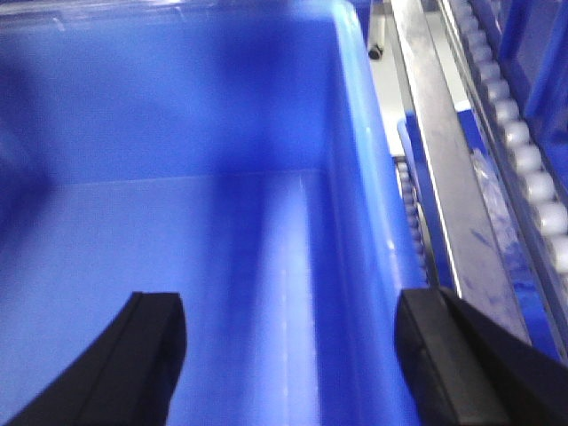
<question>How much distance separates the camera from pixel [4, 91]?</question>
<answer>0.346 meters</answer>
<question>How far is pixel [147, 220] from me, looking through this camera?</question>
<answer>0.405 meters</answer>
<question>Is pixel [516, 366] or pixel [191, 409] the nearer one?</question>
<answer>pixel [516, 366]</answer>
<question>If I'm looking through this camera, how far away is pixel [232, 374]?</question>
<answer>0.317 meters</answer>
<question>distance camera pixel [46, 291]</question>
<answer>0.368 meters</answer>
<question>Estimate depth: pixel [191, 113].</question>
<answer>0.373 meters</answer>
